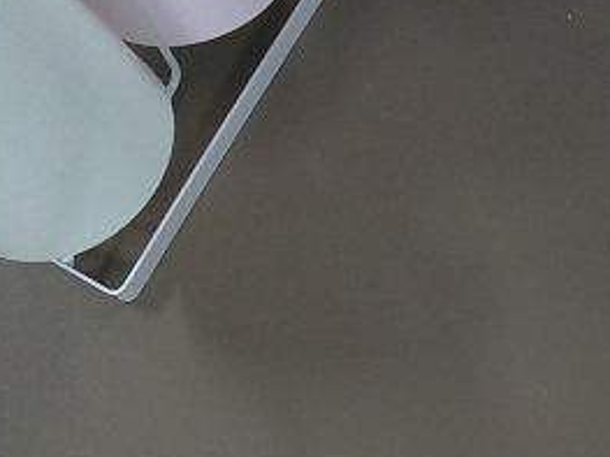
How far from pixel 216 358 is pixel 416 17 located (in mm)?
152

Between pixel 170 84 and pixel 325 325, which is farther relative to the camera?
pixel 170 84

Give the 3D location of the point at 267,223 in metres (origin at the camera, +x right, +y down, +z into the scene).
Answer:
(-0.014, -0.001, 0.416)

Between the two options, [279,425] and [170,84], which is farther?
[170,84]

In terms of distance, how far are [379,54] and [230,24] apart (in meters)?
0.098

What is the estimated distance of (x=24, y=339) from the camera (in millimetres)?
423

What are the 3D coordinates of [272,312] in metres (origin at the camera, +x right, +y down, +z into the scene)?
(-0.012, 0.031, 0.407)

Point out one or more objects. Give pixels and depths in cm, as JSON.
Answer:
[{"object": "cup rack", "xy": [293, 24], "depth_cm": 43.3}]

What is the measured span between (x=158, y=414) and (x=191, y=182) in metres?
0.088

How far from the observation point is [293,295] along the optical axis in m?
0.407

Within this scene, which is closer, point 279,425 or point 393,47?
point 279,425

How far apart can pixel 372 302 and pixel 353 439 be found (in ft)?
0.168

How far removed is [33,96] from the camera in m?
0.292

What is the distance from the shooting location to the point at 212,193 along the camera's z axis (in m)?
0.424

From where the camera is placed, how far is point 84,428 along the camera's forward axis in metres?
0.410

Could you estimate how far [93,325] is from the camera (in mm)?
419

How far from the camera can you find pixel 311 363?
1.308ft

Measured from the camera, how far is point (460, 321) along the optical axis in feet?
1.286
